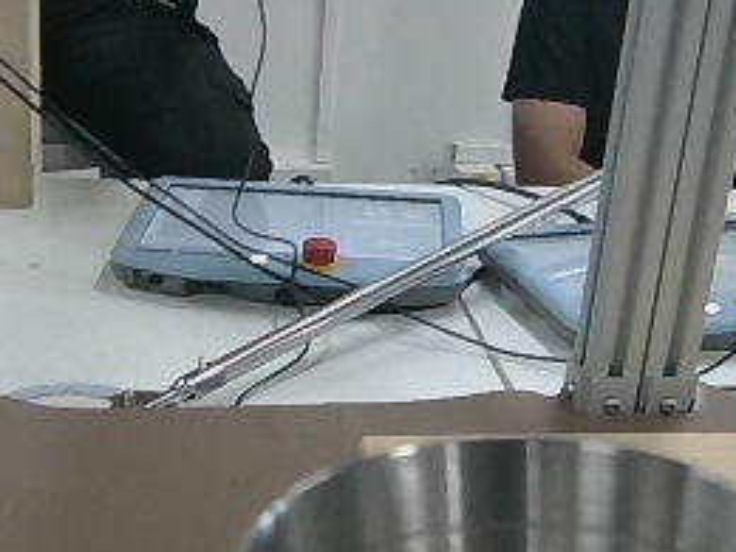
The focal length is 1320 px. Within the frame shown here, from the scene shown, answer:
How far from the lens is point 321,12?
255.6 centimetres

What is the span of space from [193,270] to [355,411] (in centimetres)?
40.6

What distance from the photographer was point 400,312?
42.84 inches

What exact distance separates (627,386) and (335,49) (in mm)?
1959

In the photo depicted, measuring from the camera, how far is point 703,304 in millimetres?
694

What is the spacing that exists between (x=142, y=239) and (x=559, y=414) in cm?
52.6

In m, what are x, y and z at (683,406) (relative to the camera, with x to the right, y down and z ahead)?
(0.172, 0.071, 0.714)

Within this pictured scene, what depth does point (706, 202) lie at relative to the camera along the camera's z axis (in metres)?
0.672

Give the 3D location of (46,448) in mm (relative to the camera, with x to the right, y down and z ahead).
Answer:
(-157, 84, 648)

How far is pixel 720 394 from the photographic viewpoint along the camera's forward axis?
0.739 metres

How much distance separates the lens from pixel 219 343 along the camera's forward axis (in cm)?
101.2

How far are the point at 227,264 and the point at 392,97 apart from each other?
1.612 m

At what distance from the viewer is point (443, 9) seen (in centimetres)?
260.4

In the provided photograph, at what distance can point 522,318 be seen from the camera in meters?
1.099

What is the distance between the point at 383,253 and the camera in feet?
3.740

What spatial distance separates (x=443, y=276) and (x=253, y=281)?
15.7 centimetres

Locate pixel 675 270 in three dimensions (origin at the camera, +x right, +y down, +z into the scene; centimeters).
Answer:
(16.1, -0.3, 68.4)
